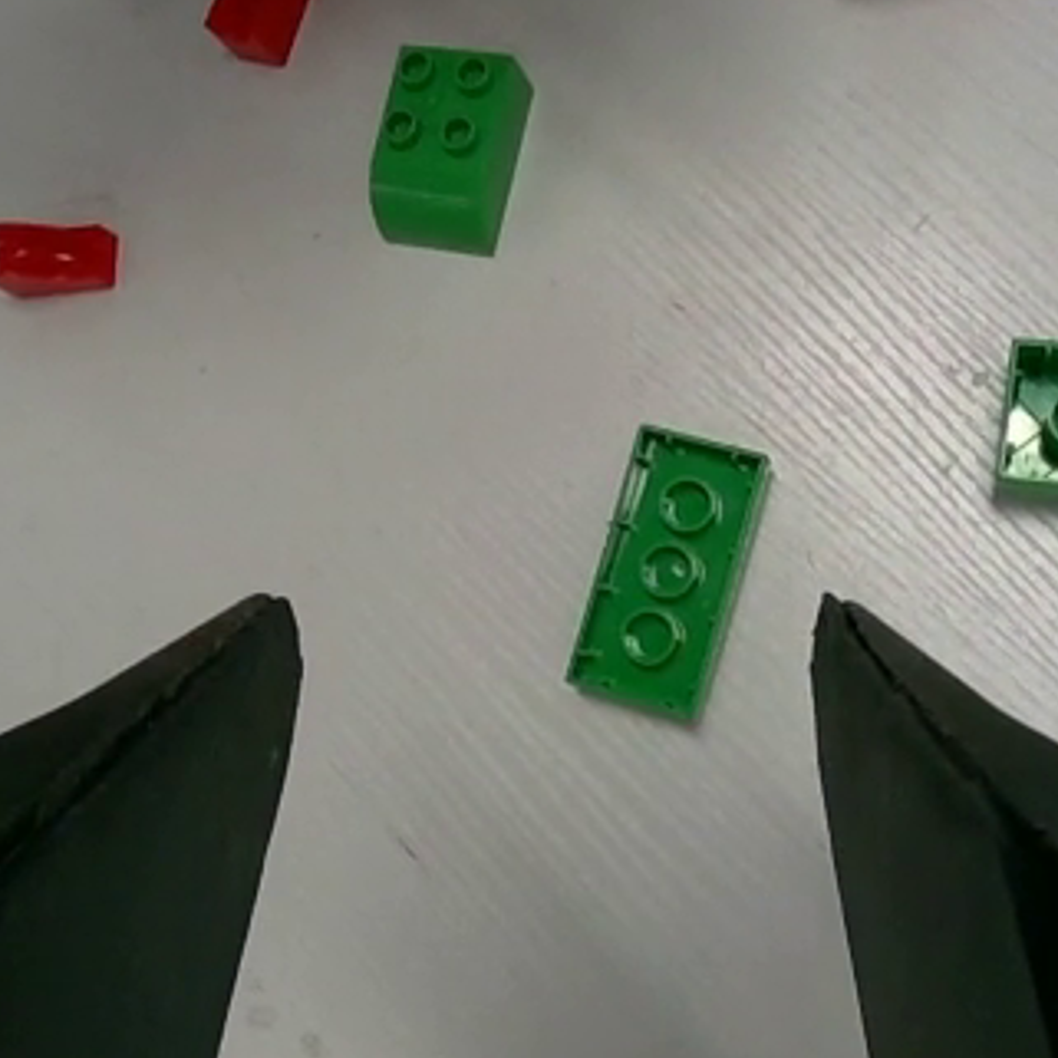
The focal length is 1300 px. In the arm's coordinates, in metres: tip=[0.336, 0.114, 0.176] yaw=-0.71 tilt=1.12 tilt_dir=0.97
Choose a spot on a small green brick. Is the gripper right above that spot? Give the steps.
Small green brick: pixel (456, 103)
Going straight down, the gripper lands at: (733, 707)
Error right in the picture ~ -0.066 m
Error up in the picture ~ 0.150 m
Picture right, in the arm's axes = (cos(yaw), sin(yaw)) = (cos(-0.71), sin(-0.71)) = (0.758, -0.652)
Picture up, in the arm's axes = (-sin(yaw), cos(yaw)) = (0.652, 0.758)
Move = error right * picture right + error up * picture up = -0.066 * (0.758, -0.652) + 0.150 * (0.652, 0.758) = (0.048, 0.157) m
New position = tip + move = (0.336, 0.114) + (0.048, 0.157) = (0.384, 0.271) m
Length of the move = sqrt(0.048**2 + 0.157**2) = 0.164 m
Lined up (within 0.02 m)? 0.164 >= 0.02, so no
